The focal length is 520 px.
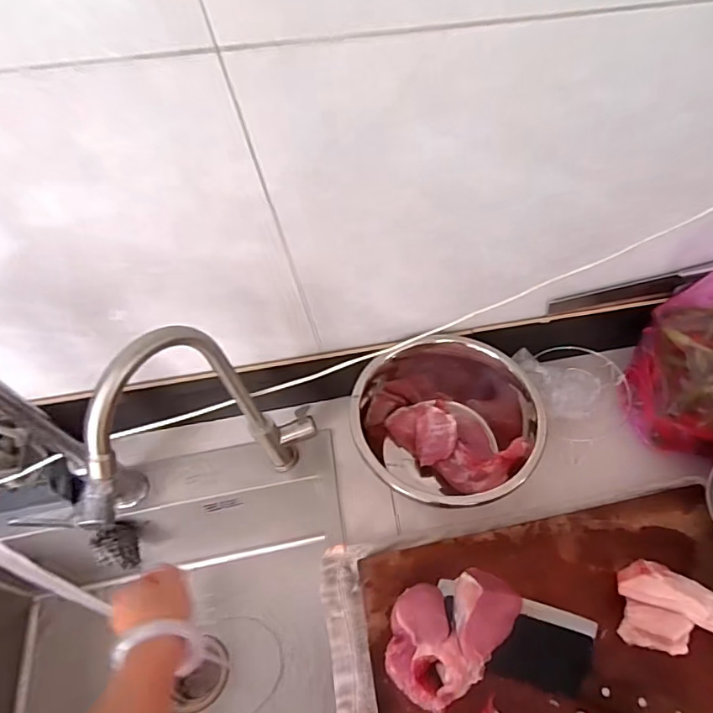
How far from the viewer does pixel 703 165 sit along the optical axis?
544 mm

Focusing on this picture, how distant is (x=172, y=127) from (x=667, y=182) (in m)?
0.486

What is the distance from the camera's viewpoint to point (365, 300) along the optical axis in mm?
662

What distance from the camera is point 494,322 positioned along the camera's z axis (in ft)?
2.262

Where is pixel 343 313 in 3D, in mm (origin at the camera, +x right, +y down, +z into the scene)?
(-9, -46, 674)

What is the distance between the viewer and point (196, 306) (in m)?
0.643

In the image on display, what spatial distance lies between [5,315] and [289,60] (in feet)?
1.317

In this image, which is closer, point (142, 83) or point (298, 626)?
point (142, 83)

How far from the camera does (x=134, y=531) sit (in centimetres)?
72.8

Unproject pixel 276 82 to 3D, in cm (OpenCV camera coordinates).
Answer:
(-5.4, -20.9, 47.2)

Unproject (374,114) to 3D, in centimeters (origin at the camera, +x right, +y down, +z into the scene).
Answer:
(2.3, -19.9, 48.9)

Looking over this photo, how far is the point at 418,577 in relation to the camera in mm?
579

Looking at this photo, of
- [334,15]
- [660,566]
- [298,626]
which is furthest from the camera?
[298,626]

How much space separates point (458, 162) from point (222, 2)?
0.220 meters

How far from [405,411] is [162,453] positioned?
1.111 feet

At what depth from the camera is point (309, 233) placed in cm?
58.2

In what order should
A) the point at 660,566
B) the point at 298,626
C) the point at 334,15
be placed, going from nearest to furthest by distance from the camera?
the point at 334,15
the point at 660,566
the point at 298,626

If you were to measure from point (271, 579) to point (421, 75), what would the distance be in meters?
0.698

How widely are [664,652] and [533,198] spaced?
1.662 feet

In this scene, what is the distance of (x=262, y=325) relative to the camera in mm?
675

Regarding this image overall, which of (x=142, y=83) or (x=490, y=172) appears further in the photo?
(x=490, y=172)

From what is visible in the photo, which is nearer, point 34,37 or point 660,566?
point 34,37

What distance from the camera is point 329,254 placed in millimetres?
607
